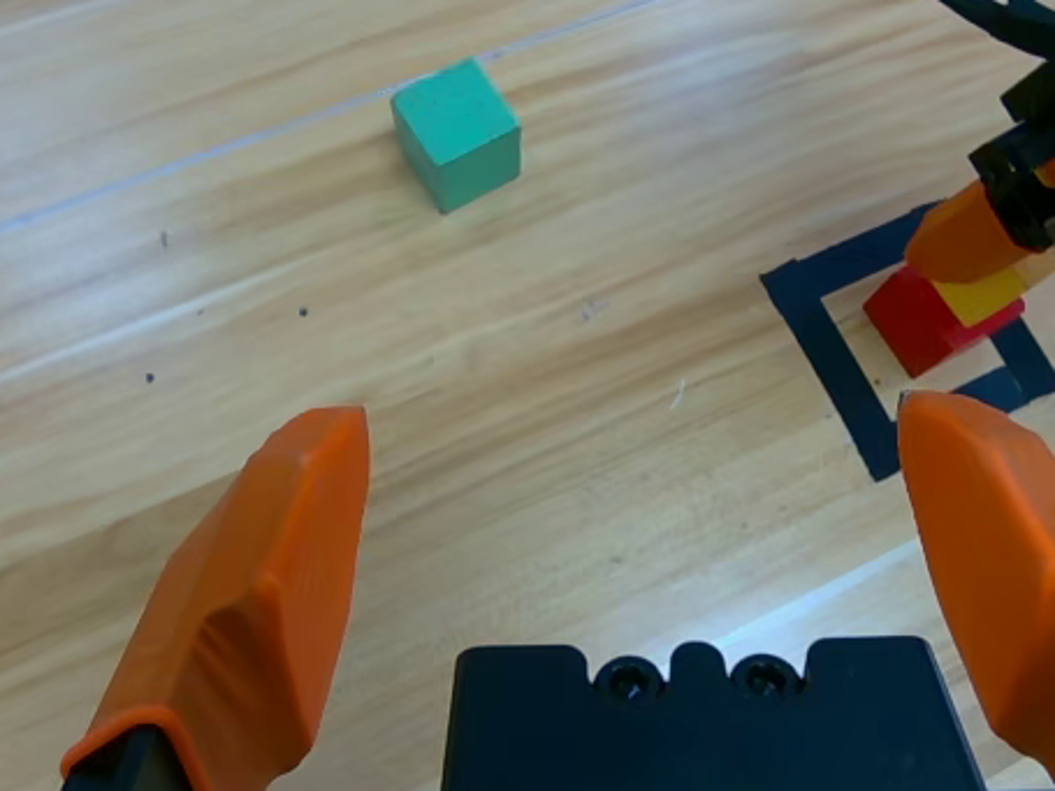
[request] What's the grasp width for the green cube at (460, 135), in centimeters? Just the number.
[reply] 5.2
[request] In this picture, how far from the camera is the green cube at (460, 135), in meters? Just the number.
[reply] 0.375
